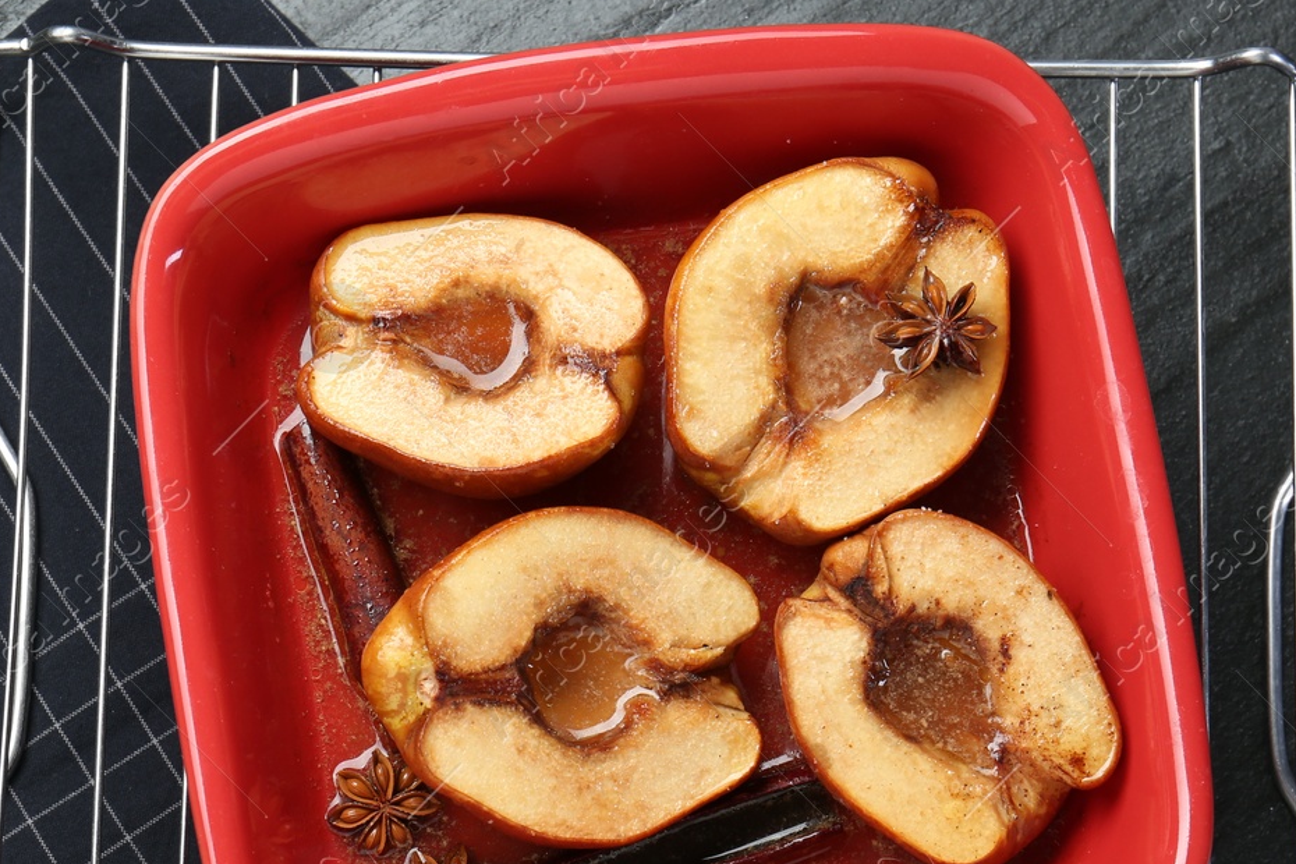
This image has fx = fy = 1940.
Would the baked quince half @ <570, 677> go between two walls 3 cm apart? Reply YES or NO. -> NO
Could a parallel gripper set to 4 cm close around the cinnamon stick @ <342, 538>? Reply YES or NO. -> YES
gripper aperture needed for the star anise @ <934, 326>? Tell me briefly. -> A grasp on the star anise @ <934, 326> requires a jaw opening of about 2.6 cm.
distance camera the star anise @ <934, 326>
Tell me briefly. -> The star anise @ <934, 326> is at a depth of 40.6 cm.
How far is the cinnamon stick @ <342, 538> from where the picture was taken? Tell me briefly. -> The cinnamon stick @ <342, 538> has a depth from the camera of 43.8 cm.
